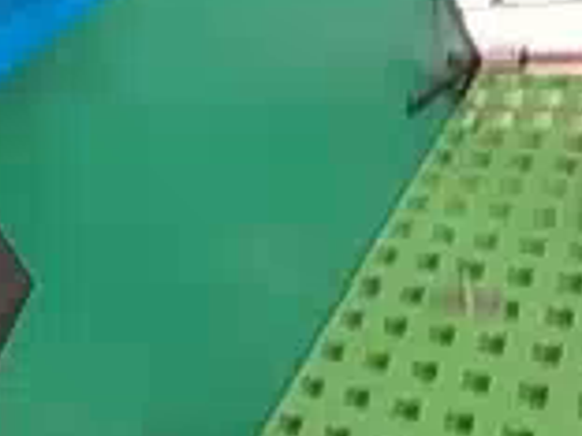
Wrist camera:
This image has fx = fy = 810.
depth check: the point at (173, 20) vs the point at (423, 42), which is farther The point at (423, 42).
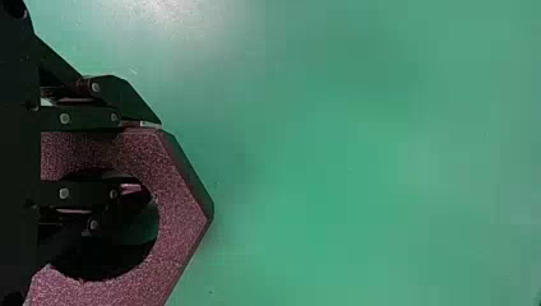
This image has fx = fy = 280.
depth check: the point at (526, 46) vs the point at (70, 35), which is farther The point at (526, 46).
